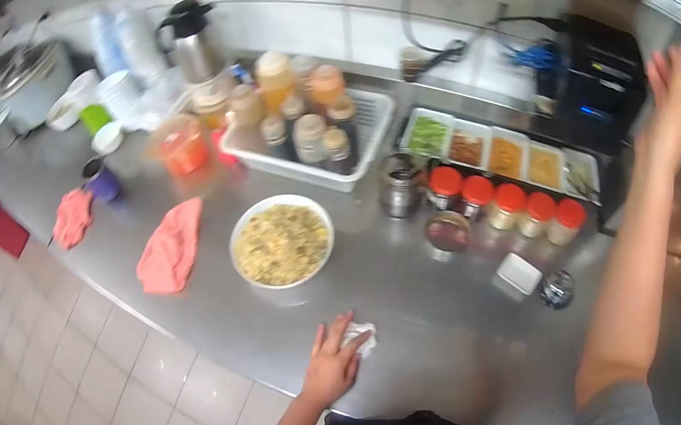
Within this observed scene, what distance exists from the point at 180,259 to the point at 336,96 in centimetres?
48.5

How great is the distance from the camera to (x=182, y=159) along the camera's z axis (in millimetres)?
905

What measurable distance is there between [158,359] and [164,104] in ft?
4.131

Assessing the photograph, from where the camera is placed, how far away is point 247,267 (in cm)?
66.9

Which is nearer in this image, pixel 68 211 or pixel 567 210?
pixel 567 210

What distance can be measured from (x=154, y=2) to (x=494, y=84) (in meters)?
0.938

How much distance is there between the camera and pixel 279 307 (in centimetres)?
74.7

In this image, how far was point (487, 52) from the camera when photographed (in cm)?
67.5

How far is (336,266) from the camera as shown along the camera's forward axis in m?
0.823

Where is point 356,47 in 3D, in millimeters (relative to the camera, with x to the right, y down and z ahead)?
(31, -387, 783)

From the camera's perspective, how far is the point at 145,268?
0.728 meters

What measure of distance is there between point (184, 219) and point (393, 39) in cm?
63.2

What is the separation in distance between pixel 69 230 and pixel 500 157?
3.743ft

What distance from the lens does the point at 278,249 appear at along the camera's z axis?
2.184 feet

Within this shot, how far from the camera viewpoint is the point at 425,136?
0.769 metres

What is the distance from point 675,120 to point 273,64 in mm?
754

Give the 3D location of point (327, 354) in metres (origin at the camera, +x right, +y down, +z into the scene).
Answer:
(-0.026, 0.235, 0.566)

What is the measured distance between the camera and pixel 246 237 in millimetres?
692

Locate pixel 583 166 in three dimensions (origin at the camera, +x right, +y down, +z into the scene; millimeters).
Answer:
(579, -112, 717)
